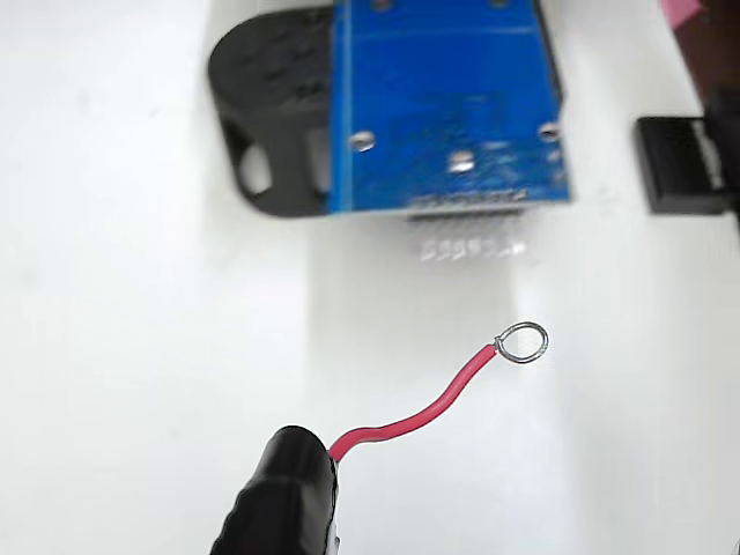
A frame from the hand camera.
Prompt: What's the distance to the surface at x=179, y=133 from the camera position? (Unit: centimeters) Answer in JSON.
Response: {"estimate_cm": 39}

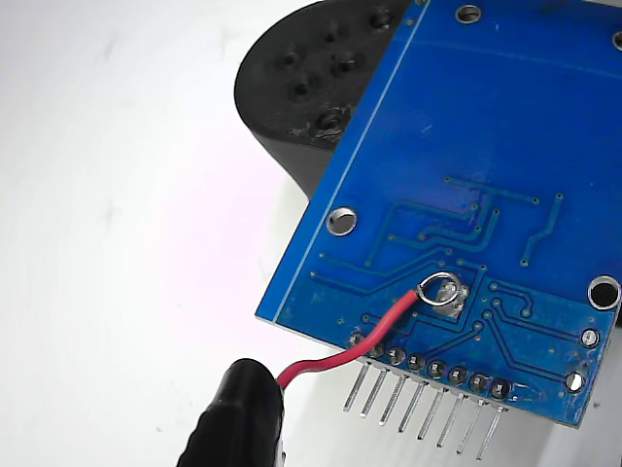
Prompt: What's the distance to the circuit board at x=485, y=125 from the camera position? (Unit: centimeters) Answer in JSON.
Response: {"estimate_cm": 17}

